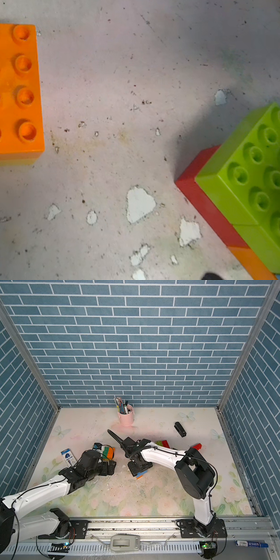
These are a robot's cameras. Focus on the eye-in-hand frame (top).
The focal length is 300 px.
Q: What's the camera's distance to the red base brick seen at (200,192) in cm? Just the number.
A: 19
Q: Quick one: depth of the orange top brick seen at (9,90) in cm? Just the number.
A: 13
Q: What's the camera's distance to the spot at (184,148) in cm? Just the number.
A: 22
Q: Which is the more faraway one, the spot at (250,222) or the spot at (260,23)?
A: spot at (260,23)
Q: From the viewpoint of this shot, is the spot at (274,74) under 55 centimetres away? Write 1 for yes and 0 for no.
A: 1
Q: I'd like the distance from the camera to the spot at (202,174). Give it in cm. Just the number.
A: 18
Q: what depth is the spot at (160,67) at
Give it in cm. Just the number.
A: 22
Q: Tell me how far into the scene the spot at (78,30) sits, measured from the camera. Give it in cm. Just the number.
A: 20
